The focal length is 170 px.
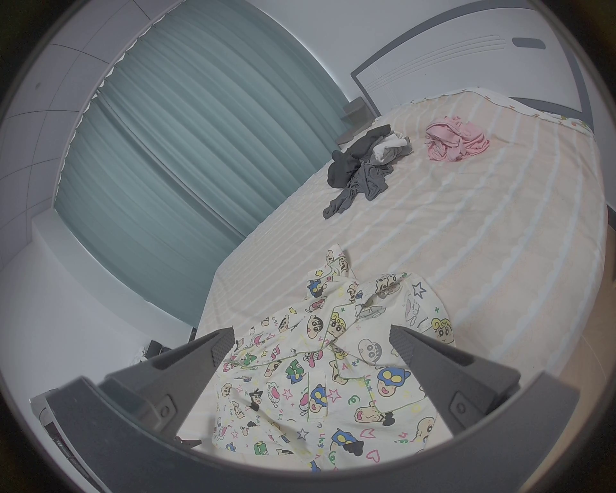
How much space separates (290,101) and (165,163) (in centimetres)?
126.0

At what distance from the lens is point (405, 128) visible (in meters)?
0.576

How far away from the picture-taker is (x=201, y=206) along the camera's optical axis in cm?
138.3

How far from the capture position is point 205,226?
58.02 inches

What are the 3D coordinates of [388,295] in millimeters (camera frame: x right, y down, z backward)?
(147, 90, -280)

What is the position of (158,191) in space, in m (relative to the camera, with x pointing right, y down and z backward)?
(-1.423, -0.522, -1.196)

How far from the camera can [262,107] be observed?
45.05 inches

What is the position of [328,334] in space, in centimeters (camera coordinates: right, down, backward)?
(3.9, 17.1, -29.9)

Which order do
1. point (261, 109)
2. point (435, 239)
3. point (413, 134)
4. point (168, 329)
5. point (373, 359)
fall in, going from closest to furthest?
point (373, 359) < point (435, 239) < point (413, 134) < point (261, 109) < point (168, 329)

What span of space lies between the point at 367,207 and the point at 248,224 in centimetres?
133.2

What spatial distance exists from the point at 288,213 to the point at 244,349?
2.524 feet

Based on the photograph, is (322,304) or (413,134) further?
(413,134)

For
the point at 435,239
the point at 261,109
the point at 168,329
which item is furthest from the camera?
the point at 168,329

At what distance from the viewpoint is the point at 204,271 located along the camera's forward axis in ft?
5.550

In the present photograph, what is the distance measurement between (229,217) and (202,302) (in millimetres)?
1242

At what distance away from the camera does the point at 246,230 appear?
63.31 inches

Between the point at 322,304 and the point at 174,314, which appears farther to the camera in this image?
the point at 174,314

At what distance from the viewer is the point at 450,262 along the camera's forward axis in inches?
9.31

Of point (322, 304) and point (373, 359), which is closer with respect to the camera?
point (373, 359)

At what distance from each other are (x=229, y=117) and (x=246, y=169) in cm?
49.6

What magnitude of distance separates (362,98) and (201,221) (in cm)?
184.1

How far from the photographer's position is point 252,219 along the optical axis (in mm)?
1574

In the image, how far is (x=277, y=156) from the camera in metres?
1.377
